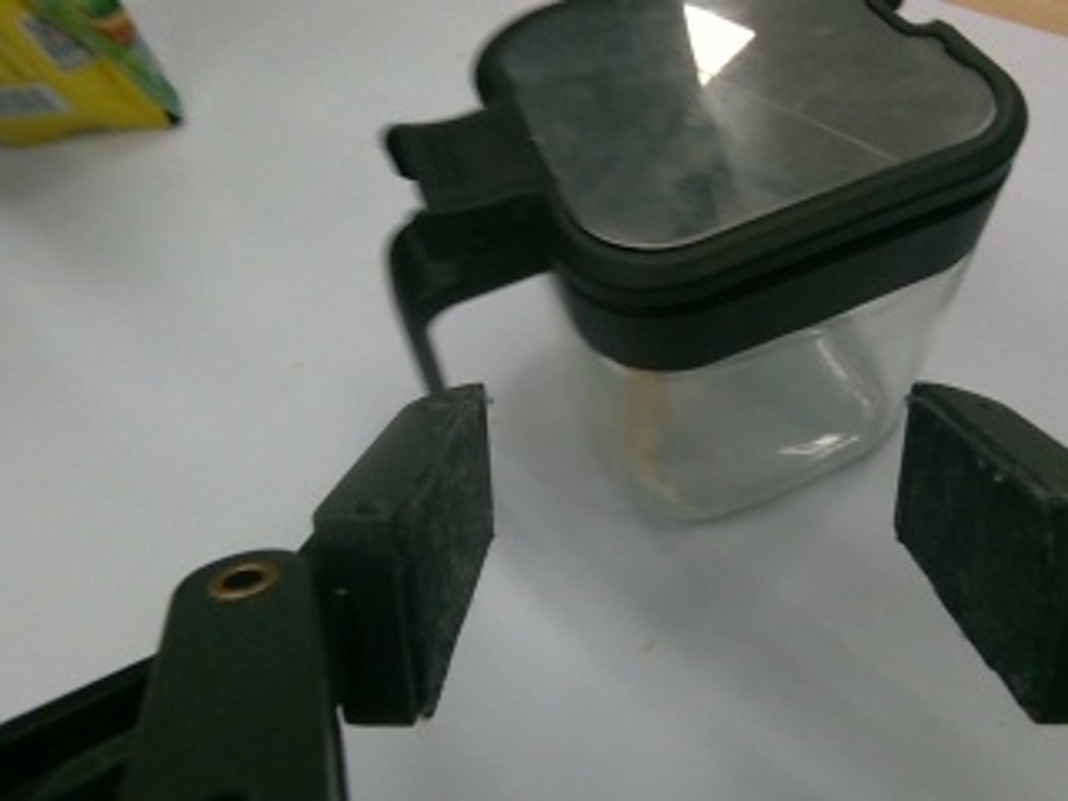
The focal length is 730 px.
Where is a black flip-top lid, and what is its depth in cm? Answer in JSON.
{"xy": [712, 141], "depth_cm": 10.4}
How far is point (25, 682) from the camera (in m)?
0.16
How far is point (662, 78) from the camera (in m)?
0.11
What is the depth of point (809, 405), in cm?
18.0
